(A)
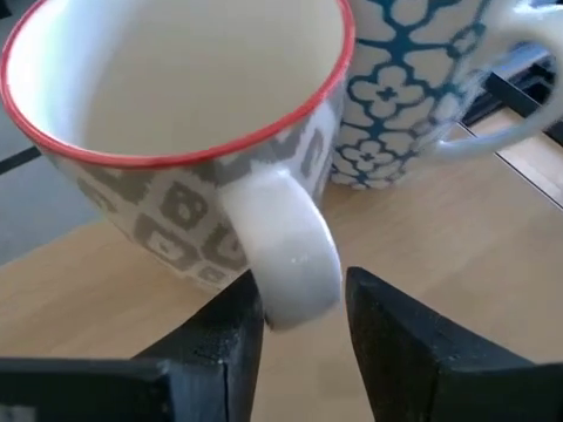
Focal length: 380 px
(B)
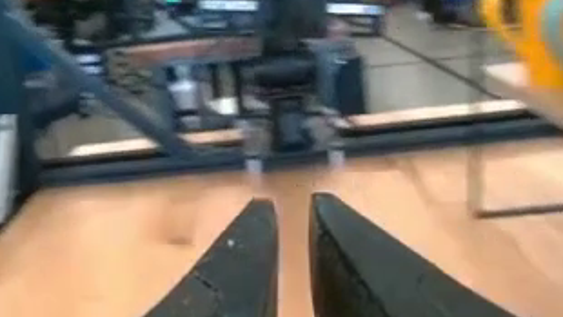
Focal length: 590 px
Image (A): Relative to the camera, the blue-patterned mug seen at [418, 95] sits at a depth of 0.131 meters.
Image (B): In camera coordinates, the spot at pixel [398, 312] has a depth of 0.066 meters.
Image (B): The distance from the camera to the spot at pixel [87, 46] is 2.195 meters.
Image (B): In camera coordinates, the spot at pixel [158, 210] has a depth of 0.675 meters.
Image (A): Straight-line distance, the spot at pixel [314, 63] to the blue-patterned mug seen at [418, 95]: 0.045 meters.
